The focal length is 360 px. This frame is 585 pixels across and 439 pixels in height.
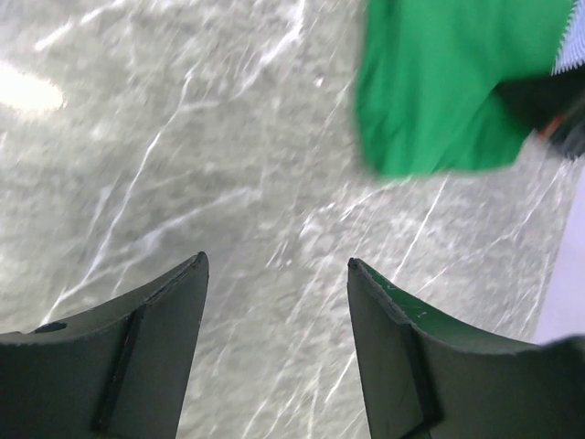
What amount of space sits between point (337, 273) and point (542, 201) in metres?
0.429

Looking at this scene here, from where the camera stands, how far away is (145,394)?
8.9 cm

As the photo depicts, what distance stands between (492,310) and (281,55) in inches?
19.64

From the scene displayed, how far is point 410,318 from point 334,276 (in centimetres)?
27.3

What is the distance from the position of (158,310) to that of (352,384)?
363 mm

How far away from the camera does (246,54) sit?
26.4cm

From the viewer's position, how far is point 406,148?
13.82 inches

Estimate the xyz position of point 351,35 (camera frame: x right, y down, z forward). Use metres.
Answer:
(0.053, -0.163, 0.311)

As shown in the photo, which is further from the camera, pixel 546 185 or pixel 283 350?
pixel 546 185

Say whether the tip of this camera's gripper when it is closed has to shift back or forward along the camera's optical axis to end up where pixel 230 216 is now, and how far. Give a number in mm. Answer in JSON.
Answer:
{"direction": "forward", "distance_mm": 133}

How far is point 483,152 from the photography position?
372mm

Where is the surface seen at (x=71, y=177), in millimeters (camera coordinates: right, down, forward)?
(-136, -27, 220)

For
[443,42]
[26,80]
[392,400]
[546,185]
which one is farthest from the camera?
[546,185]

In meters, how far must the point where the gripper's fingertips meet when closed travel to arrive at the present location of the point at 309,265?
0.189

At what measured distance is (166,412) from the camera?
4.08 inches

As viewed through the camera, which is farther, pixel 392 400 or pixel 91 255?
pixel 91 255

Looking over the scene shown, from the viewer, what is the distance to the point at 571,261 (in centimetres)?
64.3

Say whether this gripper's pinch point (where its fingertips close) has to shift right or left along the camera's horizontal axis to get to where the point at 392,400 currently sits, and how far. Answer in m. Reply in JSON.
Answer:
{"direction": "right", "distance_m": 0.030}

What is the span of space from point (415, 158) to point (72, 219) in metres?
0.302

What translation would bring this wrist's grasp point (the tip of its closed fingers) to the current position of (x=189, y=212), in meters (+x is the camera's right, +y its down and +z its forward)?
(-0.069, -0.024, 0.115)

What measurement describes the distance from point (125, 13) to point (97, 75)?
42mm

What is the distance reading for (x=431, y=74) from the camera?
0.331m

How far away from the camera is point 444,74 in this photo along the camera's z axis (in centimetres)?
33.4

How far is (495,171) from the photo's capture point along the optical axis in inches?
18.89

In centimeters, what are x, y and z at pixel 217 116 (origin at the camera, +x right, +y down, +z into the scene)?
(-5.4, -7.7, 26.1)

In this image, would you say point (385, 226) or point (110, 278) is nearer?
point (110, 278)

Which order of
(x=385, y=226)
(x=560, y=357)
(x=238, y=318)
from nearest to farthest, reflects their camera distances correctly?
(x=560, y=357), (x=238, y=318), (x=385, y=226)
